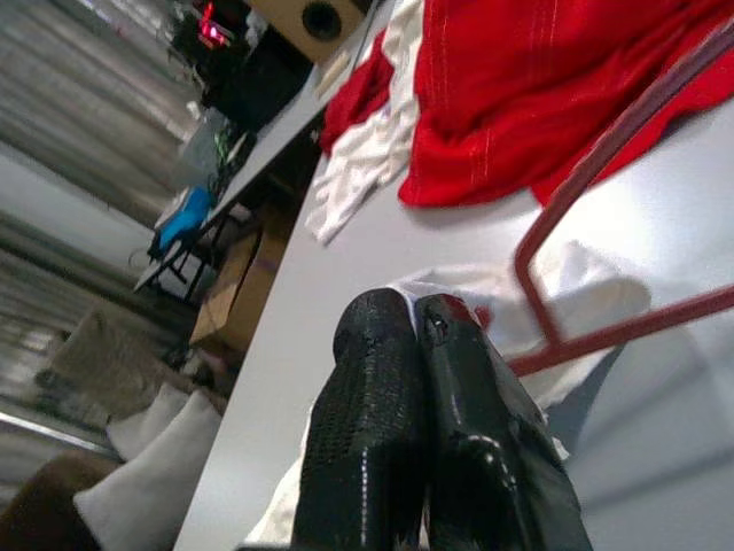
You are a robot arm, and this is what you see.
Which is the more distant of the surface at (492,90) and the surface at (678,161)?
surface at (492,90)

Estimate how far from the lens the surface at (633,194) is. In millimetres, please. Number only.
298

Which is farther out, the surface at (526,88) or the surface at (437,526)?
surface at (526,88)

Tell me if the surface at (629,21) is nearer to the camera than 700 mm.
Yes.

depth of the surface at (204,393)
In millimetres, please. Number only.
1118

Work out how far the surface at (633,194) is from the surface at (492,90). In millimetres, please. Number only.
149

what is distance between the surface at (204,393) and the surface at (437,526)
In millimetres, please. Number only.
1157

Please determine how far apart the surface at (678,161) and the surface at (629,21) are. In millimetres, please. Number only.
120

